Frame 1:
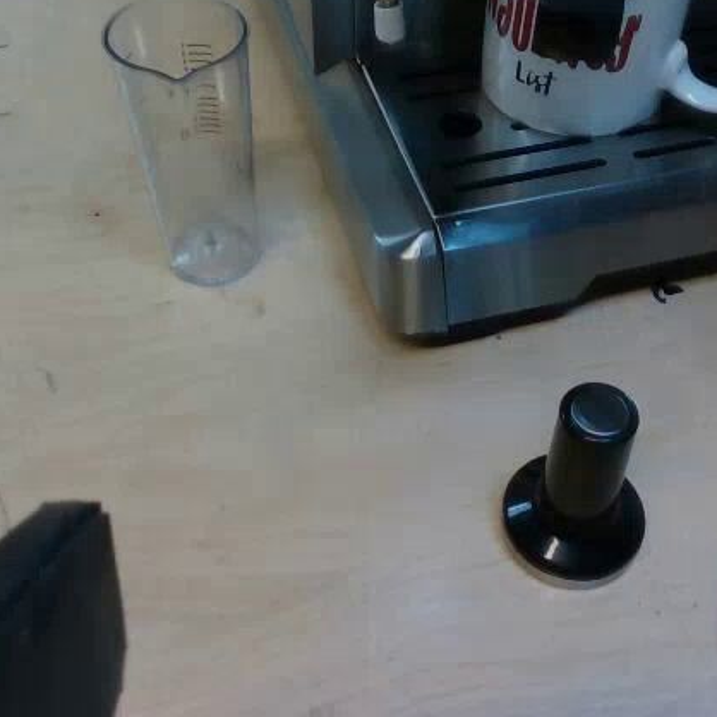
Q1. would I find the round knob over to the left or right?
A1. right

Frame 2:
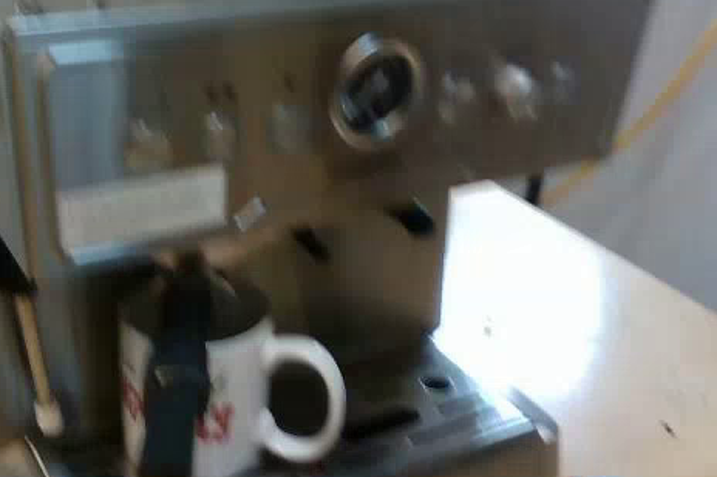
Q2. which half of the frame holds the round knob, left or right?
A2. right

